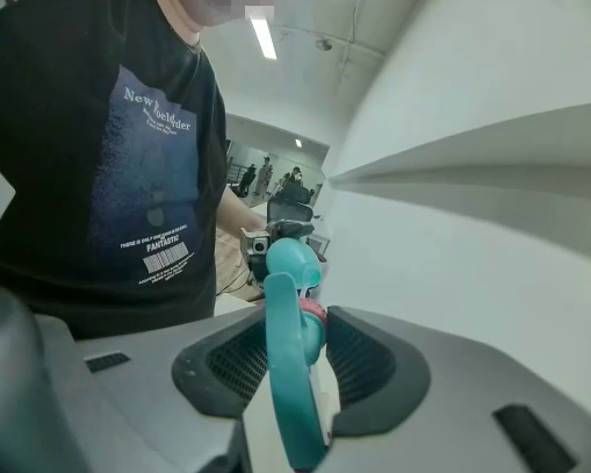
Which is nearer to us in this shot, the surface at (230, 102) or the surface at (389, 303)?
[A] the surface at (230, 102)
[B] the surface at (389, 303)
=> [B] the surface at (389, 303)
How much more distant from the viewpoint is the surface at (271, 71) than the surface at (340, 286)?
[A] 2.4 metres
[B] 1.6 metres
=> [B] 1.6 metres
Is the surface at (338, 140) nearer to the camera than the surface at (453, 264), or the other way round?
[A] the surface at (338, 140)
[B] the surface at (453, 264)
=> [B] the surface at (453, 264)
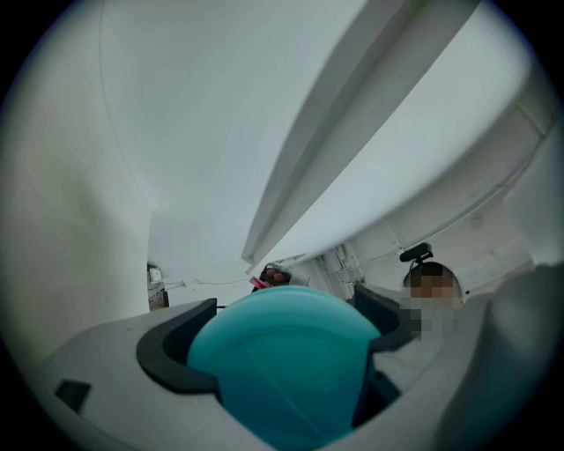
Which is nearer to us in this shot, the surface at (357, 229) or the surface at (255, 154)?
[A] the surface at (255, 154)
[B] the surface at (357, 229)
=> [A] the surface at (255, 154)
How much more distant from the viewpoint is the surface at (168, 274) than the surface at (327, 229)?
[A] 0.1 metres
[B] 0.3 metres
=> [B] 0.3 metres
Is the surface at (402, 246) nearer to the camera than the surface at (389, 200), or the other way round?
[A] the surface at (402, 246)
[B] the surface at (389, 200)
=> [B] the surface at (389, 200)
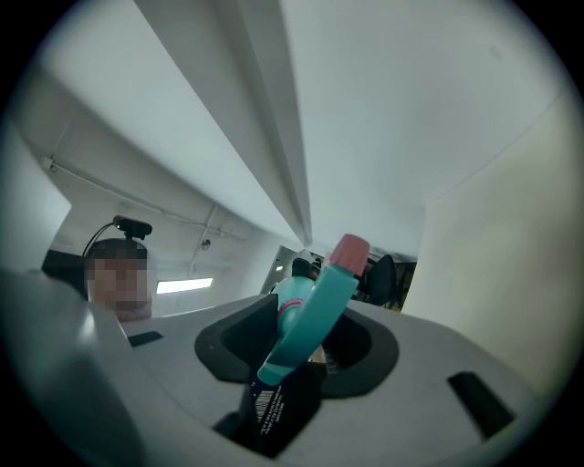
Which is nearer to us in this shot, the surface at (416, 251) or the surface at (418, 185)?
[A] the surface at (418, 185)
[B] the surface at (416, 251)
=> [A] the surface at (418, 185)
How much more distant from the viewpoint is the surface at (257, 287) than the surface at (330, 222)?
[A] 2.2 metres
[B] 8.7 metres
[C] 4.4 metres
=> [A] 2.2 metres
Is the surface at (326, 243) nearer to the camera than the surface at (185, 171), or the other way round?
[A] the surface at (185, 171)
[B] the surface at (326, 243)
=> [A] the surface at (185, 171)
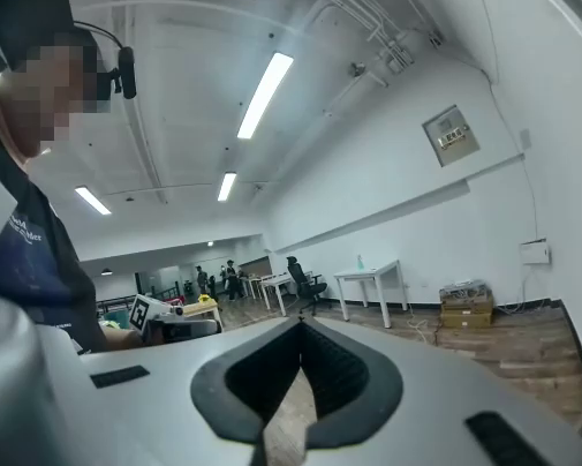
Which is nearer to us in this shot, the surface at (399, 265) or the surface at (286, 114)?
[A] the surface at (286, 114)
[B] the surface at (399, 265)
=> [B] the surface at (399, 265)
How much more distant from the viewpoint is the surface at (312, 269) than the surface at (410, 250)?
[A] 3.0 metres
[B] 2.0 metres
=> [B] 2.0 metres
Is the surface at (450, 241) nearer to the camera than the surface at (335, 286), or the other way round?
[A] the surface at (450, 241)
[B] the surface at (335, 286)
=> [A] the surface at (450, 241)
